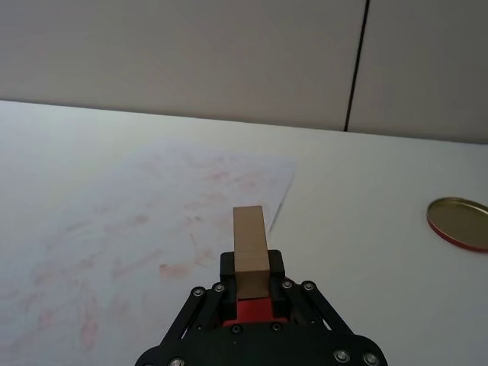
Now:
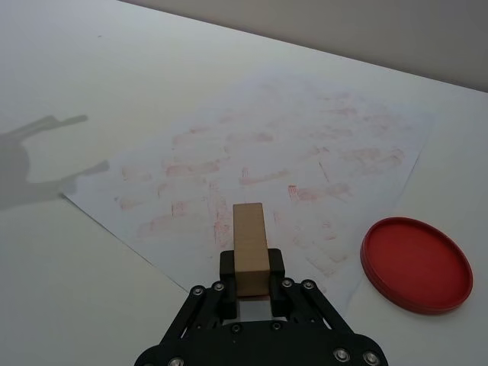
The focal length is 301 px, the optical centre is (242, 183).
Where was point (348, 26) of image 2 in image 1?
[216, 96]
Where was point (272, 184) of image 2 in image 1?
[144, 268]
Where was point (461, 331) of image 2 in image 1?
out of view
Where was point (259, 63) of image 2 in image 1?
[141, 143]
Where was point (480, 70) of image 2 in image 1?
[328, 115]
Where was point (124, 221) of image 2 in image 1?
out of view
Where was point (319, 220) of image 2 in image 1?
[186, 294]
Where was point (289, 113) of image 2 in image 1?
[166, 189]
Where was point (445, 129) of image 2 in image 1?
[304, 173]
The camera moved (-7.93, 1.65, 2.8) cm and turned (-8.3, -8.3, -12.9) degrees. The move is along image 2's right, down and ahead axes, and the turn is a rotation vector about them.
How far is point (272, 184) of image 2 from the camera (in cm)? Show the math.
Same point in image 1: (144, 268)
Lens distortion: small
Without the rotation = (144, 268) rotated by (8.3, 8.3, 12.9) degrees = (181, 203)
Parallax in x = 181 - 272 = -91 px
Pixels from centre = 181 - 242 = -61 px
Depth = (focal length · move right - pixels from centre · move ahead) / parallax = (301 · (-7.93) - (-61) · 2.8) / (-91) = (-2386.93 - (-170.8)) / (-91) = -2216.13 / (-91) = 24.4 cm
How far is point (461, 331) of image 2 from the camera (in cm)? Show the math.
Same point in image 1: out of view, so can't triangulate
Depth ≈ 16.7 cm
